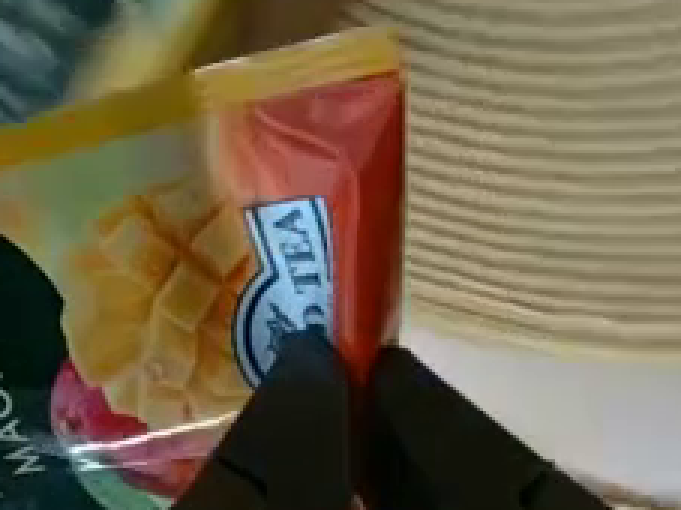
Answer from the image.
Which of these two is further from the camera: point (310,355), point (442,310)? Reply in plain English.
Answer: Looks like point (442,310).
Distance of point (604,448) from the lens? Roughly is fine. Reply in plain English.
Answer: Its depth is about 29 centimetres.
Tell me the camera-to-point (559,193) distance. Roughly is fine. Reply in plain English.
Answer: That's 26 centimetres.
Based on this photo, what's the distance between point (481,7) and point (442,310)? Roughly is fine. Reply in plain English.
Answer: 9 centimetres or so.
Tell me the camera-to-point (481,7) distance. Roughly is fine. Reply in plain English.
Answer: Roughly 24 centimetres from the viewpoint.
